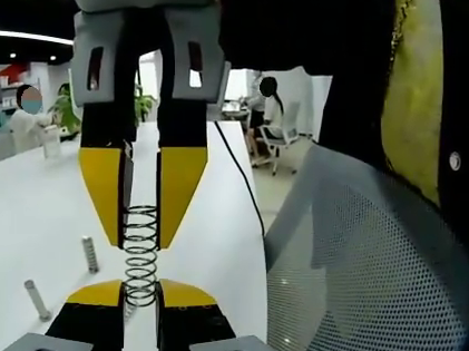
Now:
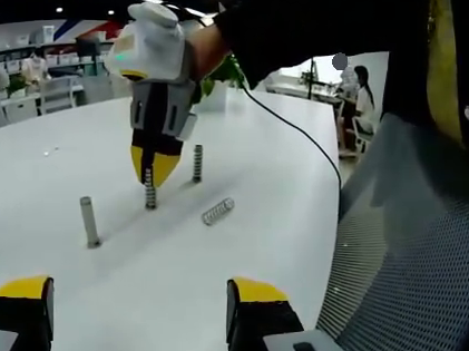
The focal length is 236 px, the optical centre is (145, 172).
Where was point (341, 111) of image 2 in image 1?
[249, 123]
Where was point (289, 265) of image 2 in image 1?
out of view
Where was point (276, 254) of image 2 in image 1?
out of view
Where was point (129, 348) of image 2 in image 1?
out of view
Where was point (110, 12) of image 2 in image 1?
[12, 55]
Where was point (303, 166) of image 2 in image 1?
[217, 218]
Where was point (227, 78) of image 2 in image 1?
hidden
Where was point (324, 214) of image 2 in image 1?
[251, 282]
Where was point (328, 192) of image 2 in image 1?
[251, 247]
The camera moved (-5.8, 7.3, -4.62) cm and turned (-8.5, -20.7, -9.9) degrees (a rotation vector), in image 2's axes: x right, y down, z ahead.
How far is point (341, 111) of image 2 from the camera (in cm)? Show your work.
Match in image 1: (249, 123)
Lens distortion: too large to triangulate
Estimated depth ≈ 229.6 cm
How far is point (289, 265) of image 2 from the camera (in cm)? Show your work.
Match in image 1: out of view, so can't triangulate
Estimated depth ≈ 19.5 cm
